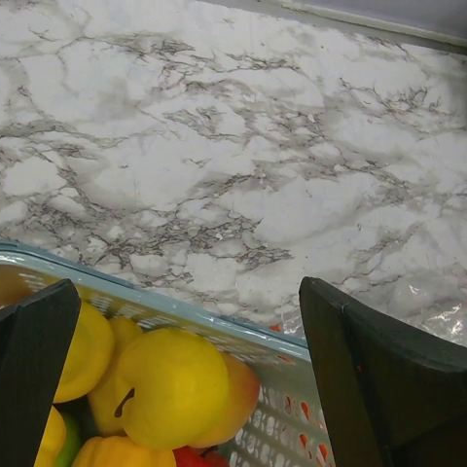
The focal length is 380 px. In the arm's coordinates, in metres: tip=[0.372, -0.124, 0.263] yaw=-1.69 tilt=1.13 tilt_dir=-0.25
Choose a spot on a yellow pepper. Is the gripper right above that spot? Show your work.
Yellow pepper: pixel (116, 451)
Spot straight below the gripper: (156, 302)
Gap right in the picture ≈ -0.016 m
Gap up in the picture ≈ -0.097 m
Picture right, in the arm's axes = (cos(yaw), sin(yaw)) = (cos(-1.69), sin(-1.69)) = (-0.119, -0.993)
Picture up, in the arm's axes = (-sin(yaw), cos(yaw)) = (0.993, -0.119)
Move = gap right × picture right + gap up × picture up = -0.016 × (-0.119, -0.993) + (-0.097) × (0.993, -0.119) = (-0.094, 0.027) m
Target = tip + move = (0.372, -0.124) + (-0.094, 0.027) = (0.278, -0.097) m
Distance to move = √((-0.094)² + 0.027²) = 0.098 m
Lined up (within 0.02 m)? 0.098 ≥ 0.02, so no
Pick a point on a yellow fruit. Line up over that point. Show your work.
Yellow fruit: pixel (171, 379)
Spot straight below the gripper: (156, 302)
Gap right in the picture ≈ 0.014 m
Gap up in the picture ≈ -0.047 m
Picture right, in the arm's axes = (cos(yaw), sin(yaw)) = (cos(-1.69), sin(-1.69)) = (-0.119, -0.993)
Picture up, in the arm's axes = (-sin(yaw), cos(yaw)) = (0.993, -0.119)
Move = gap right × picture right + gap up × picture up = 0.014 × (-0.119, -0.993) + (-0.047) × (0.993, -0.119) = (-0.048, -0.008) m
Target = tip + move = (0.372, -0.124) + (-0.048, -0.008) = (0.324, -0.132) m
Distance to move = √((-0.048)² + (-0.008)²) = 0.049 m
Lined up before the move (within 0.02 m)? 0.049 ≥ 0.02, so no
